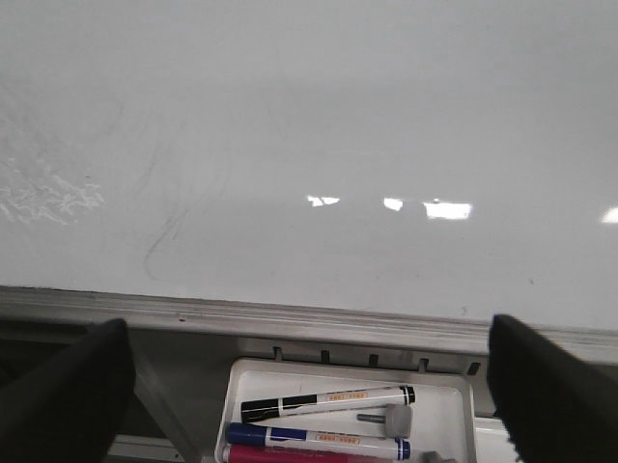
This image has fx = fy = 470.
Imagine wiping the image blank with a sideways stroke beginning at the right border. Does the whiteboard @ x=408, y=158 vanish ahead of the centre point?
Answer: yes
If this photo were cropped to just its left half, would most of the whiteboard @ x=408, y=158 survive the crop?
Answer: no
